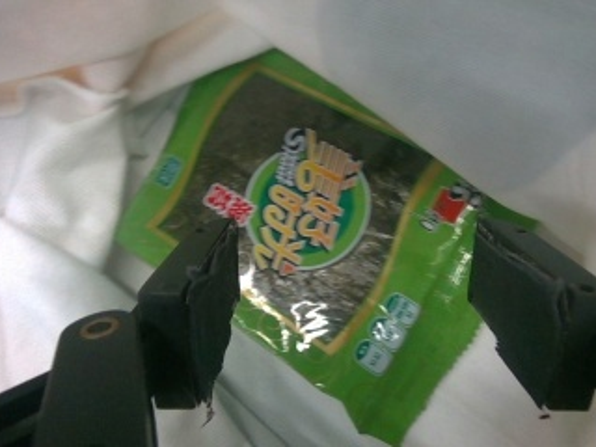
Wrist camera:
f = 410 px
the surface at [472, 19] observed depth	10.5 cm.
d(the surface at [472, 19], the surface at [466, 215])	6.3 cm.
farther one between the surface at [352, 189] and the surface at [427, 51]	The surface at [352, 189].
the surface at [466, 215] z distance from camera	13.9 cm.
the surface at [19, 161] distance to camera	15.9 cm.
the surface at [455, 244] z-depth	14.0 cm.
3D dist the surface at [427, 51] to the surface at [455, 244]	6.5 cm.
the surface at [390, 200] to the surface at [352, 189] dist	1.5 cm.
